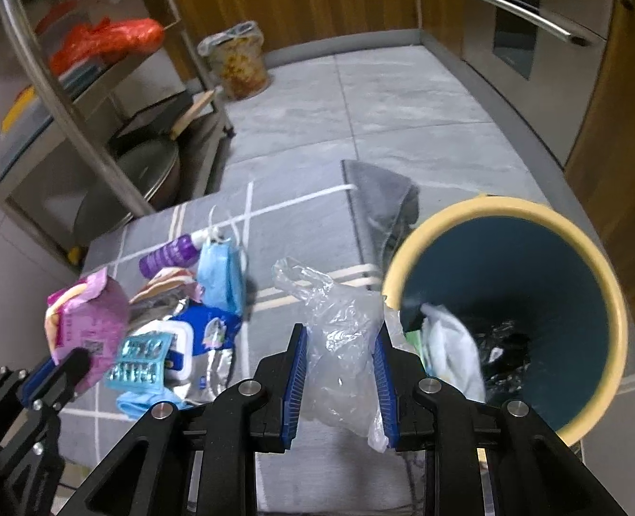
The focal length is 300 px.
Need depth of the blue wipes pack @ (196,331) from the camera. Maybe 11.2 in.
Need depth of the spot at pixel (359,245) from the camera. Maybe 12.3 in.
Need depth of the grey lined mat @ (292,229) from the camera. Maybe 13.7 in.
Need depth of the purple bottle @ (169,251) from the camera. Maybe 13.6 in.
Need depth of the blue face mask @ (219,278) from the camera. Maybe 11.3 in.
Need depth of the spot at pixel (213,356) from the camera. Maybe 10.4 in.
